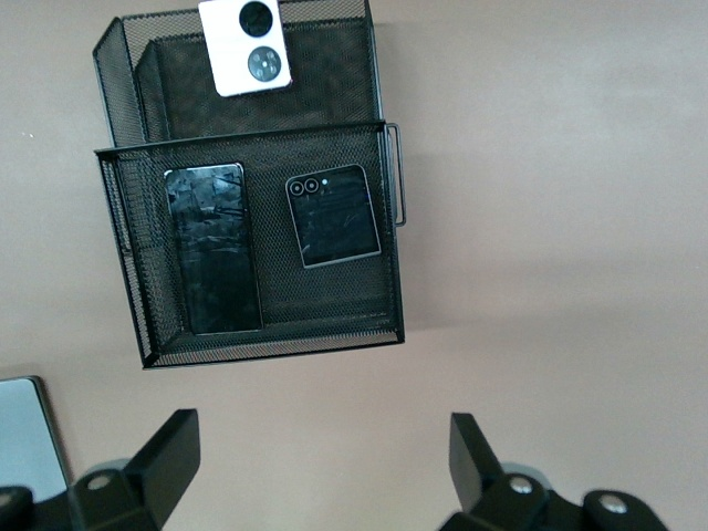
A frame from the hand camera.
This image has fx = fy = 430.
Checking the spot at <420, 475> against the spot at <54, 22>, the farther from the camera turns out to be the spot at <420, 475>.
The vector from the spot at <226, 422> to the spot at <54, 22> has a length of 52 centimetres.
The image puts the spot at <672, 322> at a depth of 56 centimetres.
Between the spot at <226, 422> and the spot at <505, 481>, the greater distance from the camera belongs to the spot at <226, 422>.
